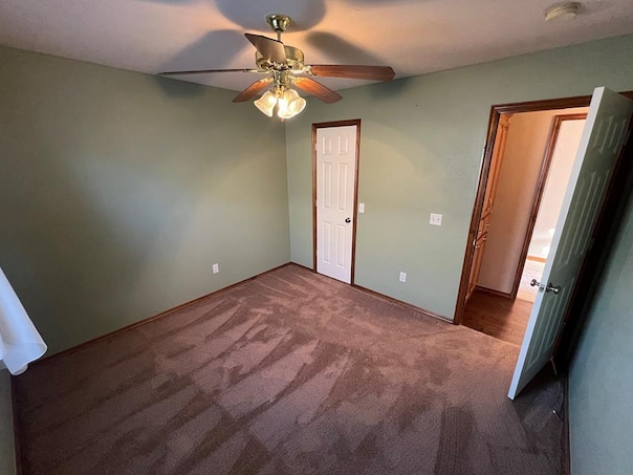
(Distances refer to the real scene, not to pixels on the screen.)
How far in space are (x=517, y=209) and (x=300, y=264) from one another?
9.16 ft

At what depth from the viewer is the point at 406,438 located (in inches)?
62.2

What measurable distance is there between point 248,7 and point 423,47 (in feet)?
3.75

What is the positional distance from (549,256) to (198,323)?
9.32 ft

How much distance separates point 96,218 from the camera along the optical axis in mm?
2245

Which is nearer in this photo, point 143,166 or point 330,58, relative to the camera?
point 330,58

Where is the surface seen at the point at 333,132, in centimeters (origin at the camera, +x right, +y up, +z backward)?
(20, 122, -316)

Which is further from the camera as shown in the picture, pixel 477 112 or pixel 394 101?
pixel 394 101

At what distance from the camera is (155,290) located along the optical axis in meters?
2.73

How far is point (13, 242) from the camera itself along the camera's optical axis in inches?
75.1

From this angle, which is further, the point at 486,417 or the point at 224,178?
the point at 224,178

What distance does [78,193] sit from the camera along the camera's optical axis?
2127 mm

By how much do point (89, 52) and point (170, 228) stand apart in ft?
4.76

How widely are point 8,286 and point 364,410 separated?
2040 millimetres

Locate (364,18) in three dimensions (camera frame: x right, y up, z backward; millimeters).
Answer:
(245, 1123, -1408)

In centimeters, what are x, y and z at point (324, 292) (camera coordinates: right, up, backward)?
(10, -67, -331)

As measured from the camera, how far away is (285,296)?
3.21m

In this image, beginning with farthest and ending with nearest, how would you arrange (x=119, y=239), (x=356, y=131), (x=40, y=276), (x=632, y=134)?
(x=356, y=131) > (x=119, y=239) > (x=40, y=276) > (x=632, y=134)

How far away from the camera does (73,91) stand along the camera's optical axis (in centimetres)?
201

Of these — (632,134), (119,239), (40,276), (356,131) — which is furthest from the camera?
(356,131)

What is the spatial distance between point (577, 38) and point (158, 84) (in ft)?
10.0

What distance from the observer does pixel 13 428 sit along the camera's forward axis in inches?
61.6

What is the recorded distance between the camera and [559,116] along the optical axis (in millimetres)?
2703
